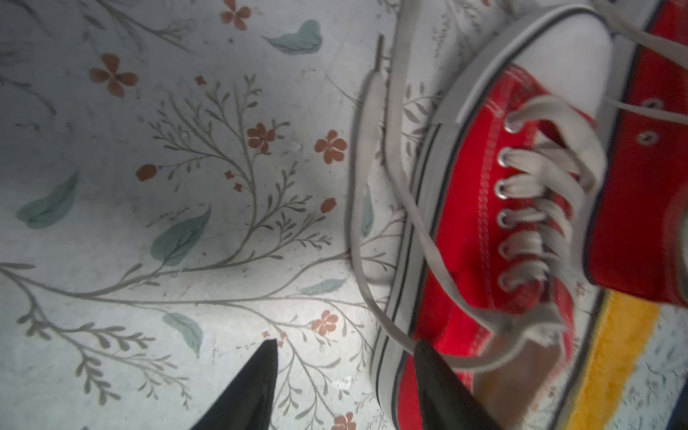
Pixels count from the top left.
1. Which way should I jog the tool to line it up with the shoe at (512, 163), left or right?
Right, no doubt.
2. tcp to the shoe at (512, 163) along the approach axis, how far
I'd say 6.3 centimetres.
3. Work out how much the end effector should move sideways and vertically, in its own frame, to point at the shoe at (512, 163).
Shift 9.0 centimetres right and 5.3 centimetres up.
